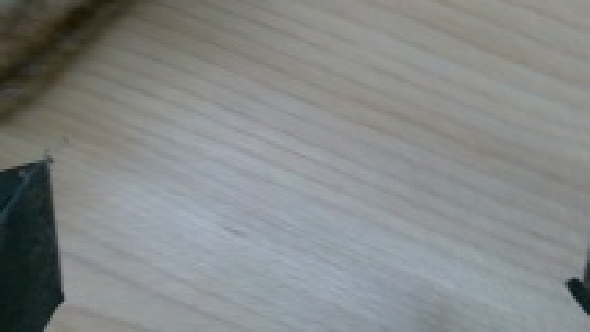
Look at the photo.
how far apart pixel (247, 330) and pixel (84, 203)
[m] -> 0.049 m or so.
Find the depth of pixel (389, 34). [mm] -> Around 167 mm.
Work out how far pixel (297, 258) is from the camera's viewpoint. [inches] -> Maybe 5.6 in.
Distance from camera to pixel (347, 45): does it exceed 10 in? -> no
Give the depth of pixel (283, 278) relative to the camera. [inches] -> It's about 5.5 in away.
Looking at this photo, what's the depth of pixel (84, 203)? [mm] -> Close to 142 mm.
